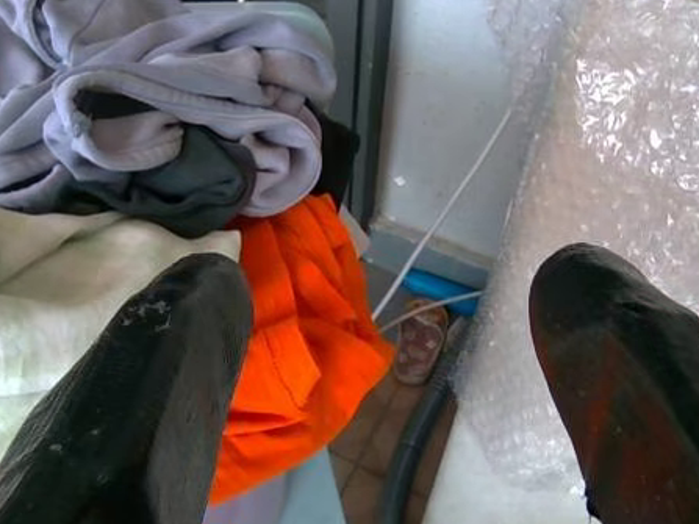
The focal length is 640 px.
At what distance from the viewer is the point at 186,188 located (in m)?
0.304

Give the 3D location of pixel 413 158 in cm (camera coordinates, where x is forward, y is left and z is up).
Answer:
(104.1, -10.5, 16.9)

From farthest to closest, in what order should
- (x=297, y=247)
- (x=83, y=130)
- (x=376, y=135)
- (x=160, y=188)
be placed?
(x=376, y=135) → (x=297, y=247) → (x=160, y=188) → (x=83, y=130)

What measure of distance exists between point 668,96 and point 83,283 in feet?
0.797

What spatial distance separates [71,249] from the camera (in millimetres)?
272

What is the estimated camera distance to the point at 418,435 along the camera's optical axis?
93.1 cm

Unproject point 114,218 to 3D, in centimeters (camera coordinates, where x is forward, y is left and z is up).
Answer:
(29.3, 10.7, 2.0)

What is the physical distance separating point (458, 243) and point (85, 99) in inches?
34.88

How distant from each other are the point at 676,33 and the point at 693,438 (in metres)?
0.229

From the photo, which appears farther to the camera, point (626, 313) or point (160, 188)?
point (160, 188)

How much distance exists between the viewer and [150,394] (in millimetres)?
66

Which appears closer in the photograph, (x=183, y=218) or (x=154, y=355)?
(x=154, y=355)

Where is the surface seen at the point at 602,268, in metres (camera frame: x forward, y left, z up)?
(0.092, -0.036, -0.001)

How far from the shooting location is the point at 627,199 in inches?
11.05

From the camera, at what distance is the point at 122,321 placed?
0.248ft

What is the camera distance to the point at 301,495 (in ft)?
2.023

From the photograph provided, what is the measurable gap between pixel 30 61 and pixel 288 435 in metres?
0.238

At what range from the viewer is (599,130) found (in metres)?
0.278

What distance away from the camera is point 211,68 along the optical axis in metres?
0.322

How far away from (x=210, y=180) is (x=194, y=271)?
0.220 m

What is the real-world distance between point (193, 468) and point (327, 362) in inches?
10.20

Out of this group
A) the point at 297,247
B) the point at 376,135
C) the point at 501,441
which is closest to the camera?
the point at 297,247

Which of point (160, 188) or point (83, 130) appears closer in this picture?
point (83, 130)
